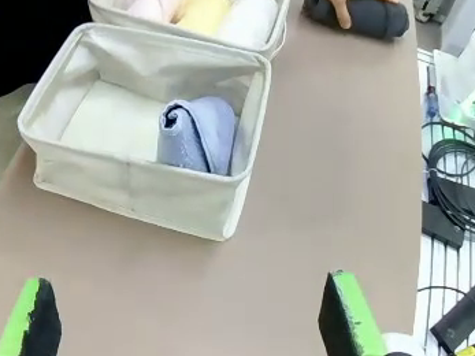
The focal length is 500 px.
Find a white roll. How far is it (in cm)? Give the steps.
Position in the image: (251, 18)
Edge pixels: (229, 10), (274, 27)
Size in the image = sqrt((274 - 229)^2 + (27 - 10)^2) = 48 px
True size: about 7.5 cm
Depth = focal length * true size / size in the image = 500 * 7.5 / 48 = 78.1 cm
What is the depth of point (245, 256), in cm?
62.5
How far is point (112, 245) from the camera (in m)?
0.619
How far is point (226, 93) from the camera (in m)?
0.718
